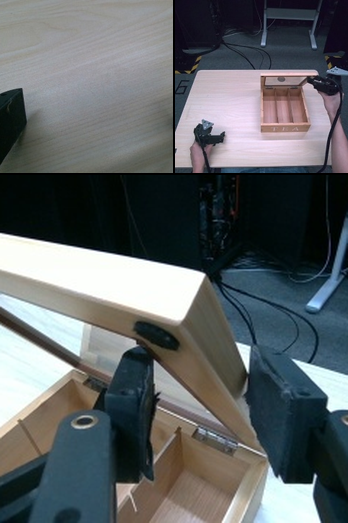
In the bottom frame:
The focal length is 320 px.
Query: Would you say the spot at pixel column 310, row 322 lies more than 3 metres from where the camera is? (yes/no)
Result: no
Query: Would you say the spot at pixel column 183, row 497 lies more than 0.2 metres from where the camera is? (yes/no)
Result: yes
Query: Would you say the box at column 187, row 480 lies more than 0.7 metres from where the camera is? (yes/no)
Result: no
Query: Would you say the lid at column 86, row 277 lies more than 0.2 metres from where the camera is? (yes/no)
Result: no
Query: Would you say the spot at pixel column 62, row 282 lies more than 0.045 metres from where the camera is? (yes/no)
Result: yes
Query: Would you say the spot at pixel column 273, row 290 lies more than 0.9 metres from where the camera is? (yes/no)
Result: yes
